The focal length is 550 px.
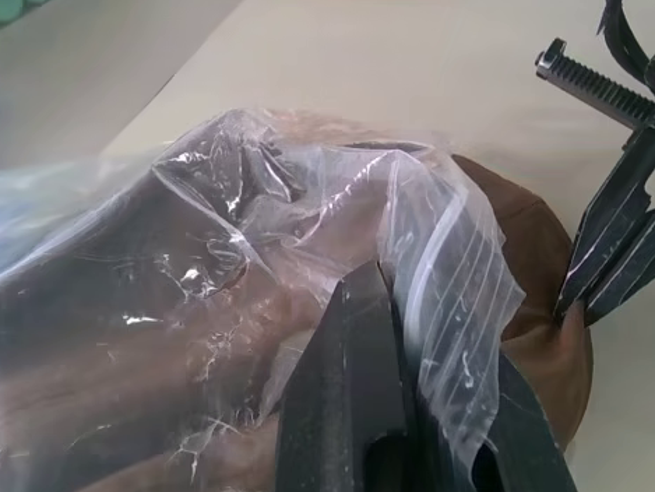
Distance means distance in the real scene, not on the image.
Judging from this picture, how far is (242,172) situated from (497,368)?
9.6 cm

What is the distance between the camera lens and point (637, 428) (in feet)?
0.51

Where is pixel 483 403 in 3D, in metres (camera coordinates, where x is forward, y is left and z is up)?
(0.064, -0.018, -0.019)

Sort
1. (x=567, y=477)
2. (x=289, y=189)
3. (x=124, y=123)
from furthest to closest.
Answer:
(x=124, y=123)
(x=289, y=189)
(x=567, y=477)

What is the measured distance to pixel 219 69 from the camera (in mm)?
353

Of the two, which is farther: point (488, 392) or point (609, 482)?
point (609, 482)

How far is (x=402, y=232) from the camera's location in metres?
0.09

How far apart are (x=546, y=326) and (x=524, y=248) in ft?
0.09

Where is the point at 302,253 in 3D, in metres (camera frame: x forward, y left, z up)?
(0.132, 0.006, -0.002)

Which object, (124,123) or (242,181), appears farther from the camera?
(124,123)

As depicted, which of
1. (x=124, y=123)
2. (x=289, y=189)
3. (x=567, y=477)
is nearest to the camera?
(x=567, y=477)

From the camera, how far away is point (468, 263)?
0.08 metres

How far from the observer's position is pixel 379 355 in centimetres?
6.8

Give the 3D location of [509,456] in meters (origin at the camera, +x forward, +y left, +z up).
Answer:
(0.060, -0.020, -0.023)

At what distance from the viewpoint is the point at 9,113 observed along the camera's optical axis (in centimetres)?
35.3

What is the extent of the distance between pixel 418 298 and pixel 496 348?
0.01 m

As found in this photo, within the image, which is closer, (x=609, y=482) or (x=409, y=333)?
(x=409, y=333)

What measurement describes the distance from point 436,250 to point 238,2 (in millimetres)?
392

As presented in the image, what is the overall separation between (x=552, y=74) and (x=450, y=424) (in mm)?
152

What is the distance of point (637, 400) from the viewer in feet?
0.53

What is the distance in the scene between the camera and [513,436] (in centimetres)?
6.2

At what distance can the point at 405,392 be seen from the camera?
0.213ft
